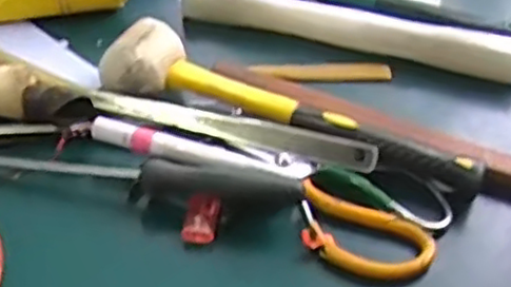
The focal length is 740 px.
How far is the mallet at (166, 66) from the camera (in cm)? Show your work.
Endpoints: (102, 56), (486, 167)
Actual size ≈ 28.6 cm
Apparent size = √((486 − 102)² + (167 − 56)²) = 400 px
Depth = focal length × actual size ÷ apparent size = 740 × 28.6 ÷ 400 = 52.9 cm
